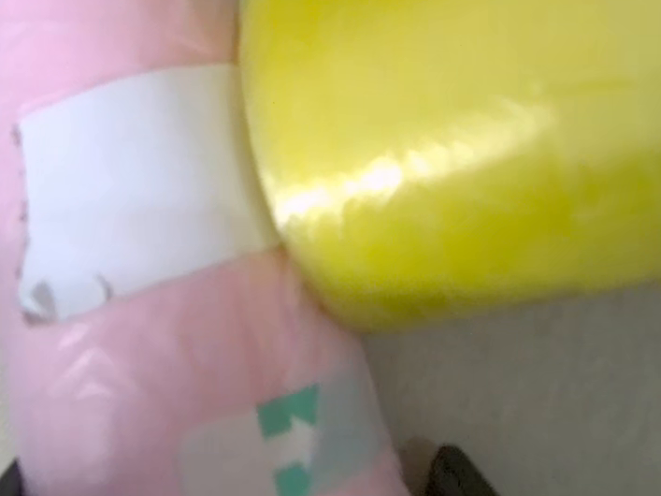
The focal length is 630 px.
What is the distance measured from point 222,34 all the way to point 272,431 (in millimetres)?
51

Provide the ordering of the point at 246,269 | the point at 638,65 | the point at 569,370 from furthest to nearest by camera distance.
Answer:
1. the point at 569,370
2. the point at 246,269
3. the point at 638,65

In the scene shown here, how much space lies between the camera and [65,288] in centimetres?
7.8

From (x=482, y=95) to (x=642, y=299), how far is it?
5.1 cm

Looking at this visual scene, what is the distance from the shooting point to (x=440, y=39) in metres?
0.07

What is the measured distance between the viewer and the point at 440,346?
110 millimetres

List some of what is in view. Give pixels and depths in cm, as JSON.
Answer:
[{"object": "yellow roll", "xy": [615, 22], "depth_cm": 6.1}]

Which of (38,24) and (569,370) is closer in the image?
(38,24)

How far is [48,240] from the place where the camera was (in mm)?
79

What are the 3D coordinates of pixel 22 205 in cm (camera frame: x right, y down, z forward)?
(-4.2, -0.5, 8.1)

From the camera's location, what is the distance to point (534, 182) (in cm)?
6.5

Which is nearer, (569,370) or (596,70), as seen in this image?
(596,70)

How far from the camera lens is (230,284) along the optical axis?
82mm

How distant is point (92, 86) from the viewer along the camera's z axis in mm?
80

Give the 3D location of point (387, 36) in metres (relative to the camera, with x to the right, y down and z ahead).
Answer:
(0.006, -0.022, 0.069)

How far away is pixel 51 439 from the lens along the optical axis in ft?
0.26

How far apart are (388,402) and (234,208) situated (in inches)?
1.83
